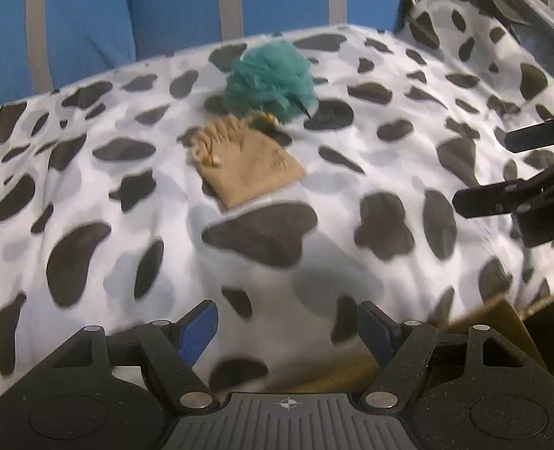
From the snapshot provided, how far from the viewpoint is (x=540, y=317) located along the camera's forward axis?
0.334 meters

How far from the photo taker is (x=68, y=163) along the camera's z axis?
1.118 feet

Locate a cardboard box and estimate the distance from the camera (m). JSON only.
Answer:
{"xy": [506, 321], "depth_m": 0.217}

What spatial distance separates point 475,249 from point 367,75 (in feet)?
1.133

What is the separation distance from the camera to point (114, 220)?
11.60 inches

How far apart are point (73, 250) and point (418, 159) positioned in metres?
0.398

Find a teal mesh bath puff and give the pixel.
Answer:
[270, 80]

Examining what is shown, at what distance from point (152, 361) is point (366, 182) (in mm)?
296

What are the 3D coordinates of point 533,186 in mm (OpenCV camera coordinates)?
(133, -22, 122)

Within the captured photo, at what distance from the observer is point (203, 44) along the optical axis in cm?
53.2

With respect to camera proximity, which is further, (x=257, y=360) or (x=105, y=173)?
(x=105, y=173)

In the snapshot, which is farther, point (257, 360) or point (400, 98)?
point (400, 98)

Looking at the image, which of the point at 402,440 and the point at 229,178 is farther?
the point at 229,178

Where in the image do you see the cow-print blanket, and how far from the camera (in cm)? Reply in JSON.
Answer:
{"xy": [79, 189], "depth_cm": 31.6}

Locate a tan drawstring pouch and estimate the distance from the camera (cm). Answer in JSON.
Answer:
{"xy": [244, 164], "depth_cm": 34.0}

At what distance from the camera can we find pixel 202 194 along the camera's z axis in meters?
0.318

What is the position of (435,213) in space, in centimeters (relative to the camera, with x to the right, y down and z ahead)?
(16.7, -1.4, 30.2)

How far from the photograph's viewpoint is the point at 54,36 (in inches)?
15.68

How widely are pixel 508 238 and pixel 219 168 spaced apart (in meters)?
0.349

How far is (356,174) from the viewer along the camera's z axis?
33.6 cm

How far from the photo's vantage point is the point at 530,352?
0.192 metres
